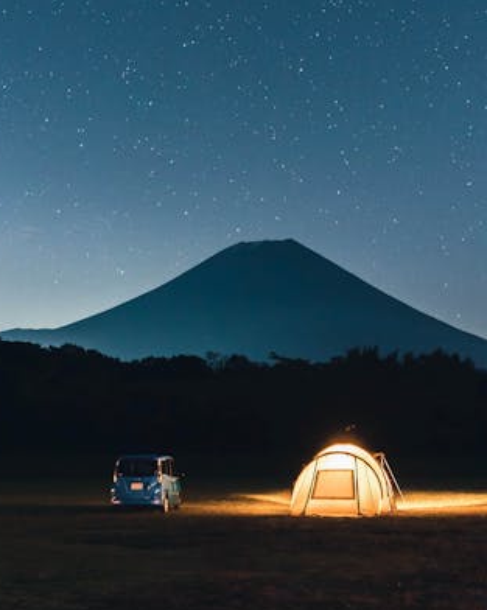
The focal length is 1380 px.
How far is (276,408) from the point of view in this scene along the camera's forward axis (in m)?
75.7

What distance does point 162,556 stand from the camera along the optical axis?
70.9 ft

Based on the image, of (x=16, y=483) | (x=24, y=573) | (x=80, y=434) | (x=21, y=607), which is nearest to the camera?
(x=21, y=607)

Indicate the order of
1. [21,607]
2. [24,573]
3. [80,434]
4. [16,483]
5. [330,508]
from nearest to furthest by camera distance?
[21,607] → [24,573] → [330,508] → [16,483] → [80,434]

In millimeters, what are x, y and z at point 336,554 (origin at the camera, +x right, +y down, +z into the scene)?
(1468, 3924, 21762)

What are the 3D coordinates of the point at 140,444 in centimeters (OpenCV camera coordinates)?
(-513, 696, 6918)

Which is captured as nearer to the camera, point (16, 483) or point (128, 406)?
point (16, 483)

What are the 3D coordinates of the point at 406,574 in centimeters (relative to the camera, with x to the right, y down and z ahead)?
(218, 360, 1849)

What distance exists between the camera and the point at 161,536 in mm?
25874

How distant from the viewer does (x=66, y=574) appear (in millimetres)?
18657

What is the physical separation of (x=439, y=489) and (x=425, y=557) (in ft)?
82.0

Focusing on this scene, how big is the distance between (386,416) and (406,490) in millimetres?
32567

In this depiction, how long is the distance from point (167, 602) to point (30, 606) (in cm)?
150

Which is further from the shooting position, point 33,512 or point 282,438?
point 282,438

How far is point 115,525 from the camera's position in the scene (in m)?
29.1

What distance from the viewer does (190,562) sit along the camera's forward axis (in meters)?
20.5

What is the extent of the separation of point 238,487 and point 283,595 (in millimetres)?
30562

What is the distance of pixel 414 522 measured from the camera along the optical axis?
29.7m

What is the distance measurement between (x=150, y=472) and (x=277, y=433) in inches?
1538

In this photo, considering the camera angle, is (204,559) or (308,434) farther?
(308,434)

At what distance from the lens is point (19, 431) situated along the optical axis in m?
71.7

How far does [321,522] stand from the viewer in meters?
30.0

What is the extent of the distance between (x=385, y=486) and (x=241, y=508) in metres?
3.79
